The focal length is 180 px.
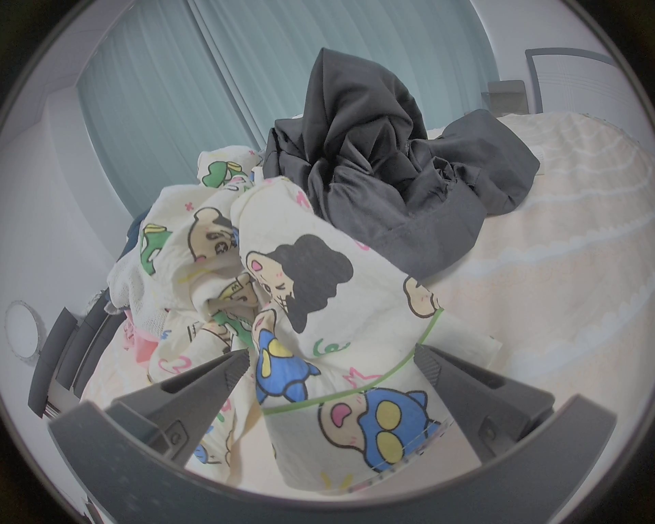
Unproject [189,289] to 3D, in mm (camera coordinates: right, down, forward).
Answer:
(-75, 15, 81)

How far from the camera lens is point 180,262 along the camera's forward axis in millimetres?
75

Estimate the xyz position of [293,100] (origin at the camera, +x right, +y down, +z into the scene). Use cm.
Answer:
(-19.6, -93.9, 79.6)

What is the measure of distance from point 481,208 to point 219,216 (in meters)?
0.19

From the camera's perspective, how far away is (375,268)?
8.1cm

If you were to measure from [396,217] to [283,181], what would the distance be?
0.07 meters

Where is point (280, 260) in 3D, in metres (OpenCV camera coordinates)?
(-0.022, -0.001, 0.083)

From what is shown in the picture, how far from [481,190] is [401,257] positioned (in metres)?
0.12

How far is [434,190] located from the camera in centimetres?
13.3

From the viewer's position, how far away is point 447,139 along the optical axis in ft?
0.45

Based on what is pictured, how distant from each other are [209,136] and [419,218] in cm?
141.4

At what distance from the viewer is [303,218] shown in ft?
0.27

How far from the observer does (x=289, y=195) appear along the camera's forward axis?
0.09 metres

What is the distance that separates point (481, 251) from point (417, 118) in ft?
0.60

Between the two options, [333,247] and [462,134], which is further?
[462,134]

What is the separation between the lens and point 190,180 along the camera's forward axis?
3.542 feet

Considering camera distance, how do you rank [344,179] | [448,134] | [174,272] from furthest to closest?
1. [448,134]
2. [344,179]
3. [174,272]

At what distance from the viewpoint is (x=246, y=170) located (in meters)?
0.15

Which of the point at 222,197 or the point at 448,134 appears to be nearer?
the point at 222,197

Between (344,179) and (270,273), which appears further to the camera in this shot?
(344,179)

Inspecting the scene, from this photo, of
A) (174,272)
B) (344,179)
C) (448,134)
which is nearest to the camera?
(174,272)

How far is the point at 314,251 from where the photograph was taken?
82 mm

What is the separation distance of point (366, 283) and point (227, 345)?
0.09 metres
